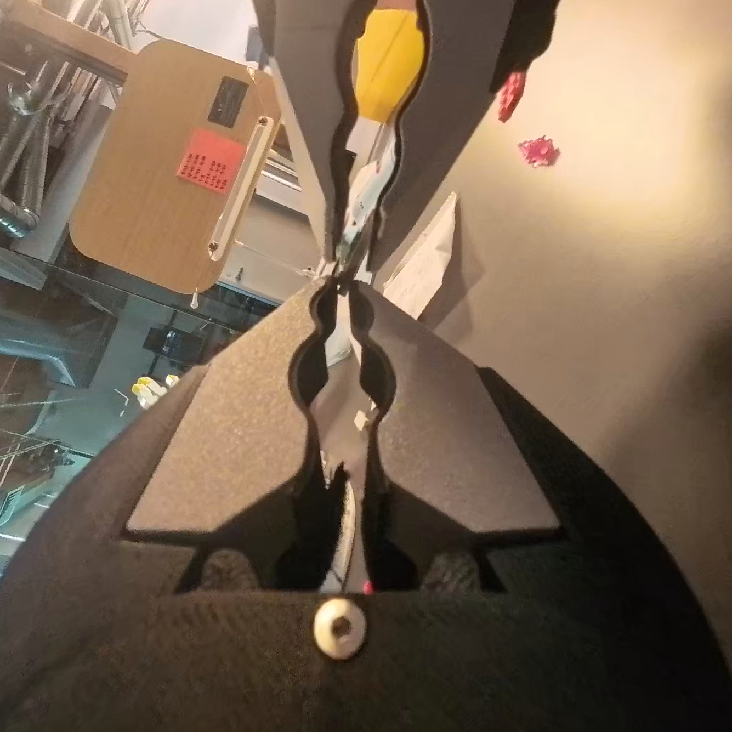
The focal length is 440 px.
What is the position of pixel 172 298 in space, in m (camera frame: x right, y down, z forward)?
(-2.195, -0.783, 4.839)

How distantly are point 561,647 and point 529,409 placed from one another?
4.3 cm

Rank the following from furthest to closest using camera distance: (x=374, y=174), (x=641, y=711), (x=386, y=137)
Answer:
(x=386, y=137) > (x=374, y=174) > (x=641, y=711)

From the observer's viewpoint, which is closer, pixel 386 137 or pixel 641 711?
pixel 641 711

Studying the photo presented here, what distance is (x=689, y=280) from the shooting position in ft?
0.383

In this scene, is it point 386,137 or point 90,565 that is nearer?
point 90,565

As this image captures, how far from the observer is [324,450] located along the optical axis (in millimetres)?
359

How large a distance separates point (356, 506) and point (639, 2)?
27.3 cm

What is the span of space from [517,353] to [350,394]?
190 millimetres

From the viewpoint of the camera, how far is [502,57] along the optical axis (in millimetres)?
112

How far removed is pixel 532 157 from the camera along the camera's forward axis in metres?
0.202

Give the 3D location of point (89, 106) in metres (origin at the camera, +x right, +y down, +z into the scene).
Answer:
(-2.506, -2.362, 3.689)

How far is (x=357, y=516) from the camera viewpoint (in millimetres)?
261

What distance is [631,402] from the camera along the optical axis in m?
0.122

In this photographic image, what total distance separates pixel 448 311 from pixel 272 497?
184 mm

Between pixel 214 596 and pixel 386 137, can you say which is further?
pixel 386 137

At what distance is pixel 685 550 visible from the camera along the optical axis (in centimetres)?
10.0

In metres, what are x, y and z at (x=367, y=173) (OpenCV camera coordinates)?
(0.000, -0.288, 0.631)

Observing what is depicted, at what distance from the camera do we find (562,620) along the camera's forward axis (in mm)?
56

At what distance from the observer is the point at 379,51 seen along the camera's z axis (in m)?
0.521

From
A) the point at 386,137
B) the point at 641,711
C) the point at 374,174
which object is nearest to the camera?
the point at 641,711

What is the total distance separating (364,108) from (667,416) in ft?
2.176

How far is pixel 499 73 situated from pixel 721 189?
0.065m
